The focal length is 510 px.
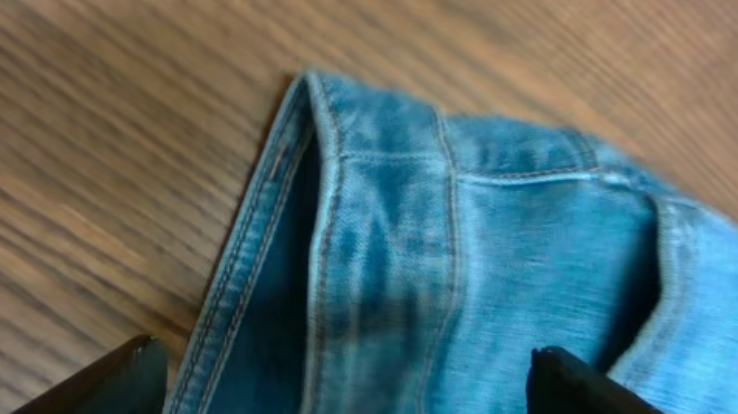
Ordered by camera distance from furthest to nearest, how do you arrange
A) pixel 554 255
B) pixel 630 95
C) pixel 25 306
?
1. pixel 630 95
2. pixel 554 255
3. pixel 25 306

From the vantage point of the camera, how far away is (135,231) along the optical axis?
0.127 m

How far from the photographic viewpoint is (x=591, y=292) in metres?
0.143

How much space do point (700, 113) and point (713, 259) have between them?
0.202 ft

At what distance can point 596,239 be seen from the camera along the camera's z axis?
14.1cm

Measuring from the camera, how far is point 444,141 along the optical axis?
0.444 feet

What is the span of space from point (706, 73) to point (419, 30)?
0.112m

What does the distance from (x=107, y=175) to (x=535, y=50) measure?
0.439 feet

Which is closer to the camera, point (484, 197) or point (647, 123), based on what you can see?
point (484, 197)

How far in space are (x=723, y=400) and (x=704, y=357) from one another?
0.61 inches

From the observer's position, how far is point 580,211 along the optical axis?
140 mm

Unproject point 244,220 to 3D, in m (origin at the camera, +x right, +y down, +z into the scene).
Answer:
(-0.033, 0.004, 0.131)

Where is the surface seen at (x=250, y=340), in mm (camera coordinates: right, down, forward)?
(-30, 34, 129)

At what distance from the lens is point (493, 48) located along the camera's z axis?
15.9cm

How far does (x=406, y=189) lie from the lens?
5.00 inches

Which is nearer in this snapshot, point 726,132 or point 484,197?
point 484,197

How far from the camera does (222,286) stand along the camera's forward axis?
13.0cm

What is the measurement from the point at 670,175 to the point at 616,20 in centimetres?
5.7

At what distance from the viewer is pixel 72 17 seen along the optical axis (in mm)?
124

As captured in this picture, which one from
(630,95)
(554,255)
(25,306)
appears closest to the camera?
(25,306)

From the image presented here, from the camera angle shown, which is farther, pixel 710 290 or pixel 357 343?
pixel 710 290

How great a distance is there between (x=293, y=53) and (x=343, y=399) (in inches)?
3.68

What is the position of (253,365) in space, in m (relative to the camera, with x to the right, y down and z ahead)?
(-0.029, 0.040, 0.128)
